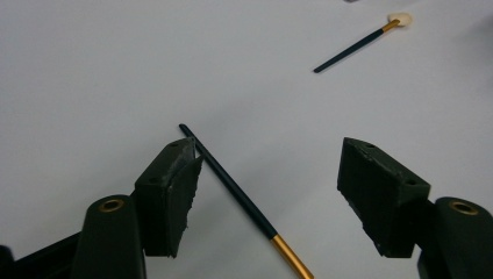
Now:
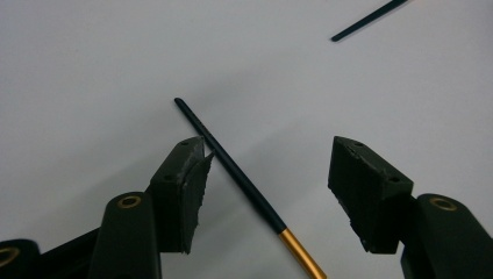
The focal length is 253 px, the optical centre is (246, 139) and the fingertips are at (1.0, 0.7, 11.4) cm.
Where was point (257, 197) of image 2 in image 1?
[249, 205]
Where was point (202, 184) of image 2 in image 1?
[193, 186]
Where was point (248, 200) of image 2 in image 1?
[242, 209]
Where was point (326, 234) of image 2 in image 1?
[314, 239]
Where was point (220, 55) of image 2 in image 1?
[218, 86]
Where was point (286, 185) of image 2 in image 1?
[277, 195]
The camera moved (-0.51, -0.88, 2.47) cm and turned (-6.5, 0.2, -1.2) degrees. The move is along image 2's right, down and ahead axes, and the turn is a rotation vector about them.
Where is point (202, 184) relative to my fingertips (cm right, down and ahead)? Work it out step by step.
Same point in image 1: (193, 186)
Lens distortion: small
With the camera's turn undone = (193, 186) rotated by (6.5, -0.2, 1.2) degrees = (192, 156)
Parallax in y = 156 - 184 = -28 px
Pixels from centre = 156 - 139 = 17 px
Depth = (focal length × move down - pixels from centre × move ahead) / parallax = (253 × (-0.88) - 17 × 2.47) / (-28) = (-222.64 - 41.99) / (-28) = -264.63 / (-28) = 9.5 cm
Right of the camera = (x - centre x) × depth / focal length = (202 - 246) × 9.5 / 253 = -1.7 cm
Down from the camera = (y - centre y) × depth / focal length = (184 - 139) × 9.5 / 253 = 1.7 cm
From the fingertips = (right, down, depth) - fingertips = (-1.7, 1.7, 9.5) - (1.0, 0.7, 11.4) = (-2.7, 1.0, -1.9) cm
Between the fingers? maybe
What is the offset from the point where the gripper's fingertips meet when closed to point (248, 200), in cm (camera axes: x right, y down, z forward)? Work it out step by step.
Same point in image 1: (242, 209)
Lens distortion: small
With the camera's turn undone = (242, 209) rotated by (6.5, -0.2, 1.2) degrees = (240, 179)
Parallax in y = 179 - 200 = -21 px
Pixels from centre = 179 - 139 = 40 px
Depth = (focal length × move down - pixels from centre × move ahead) / parallax = (253 × (-0.88) - 40 × 2.47) / (-21) = (-222.64 - 98.8) / (-21) = -321.44 / (-21) = 15.3 cm
Right of the camera = (x - centre x) × depth / focal length = (248 - 246) × 15.3 / 253 = 0.1 cm
Down from the camera = (y - centre y) × depth / focal length = (200 - 139) × 15.3 / 253 = 3.7 cm
From the fingertips = (right, down, depth) - fingertips = (0.1, 3.7, 15.3) - (1.0, 0.7, 11.4) = (-0.9, 3.0, 3.9) cm
Between the fingers? no
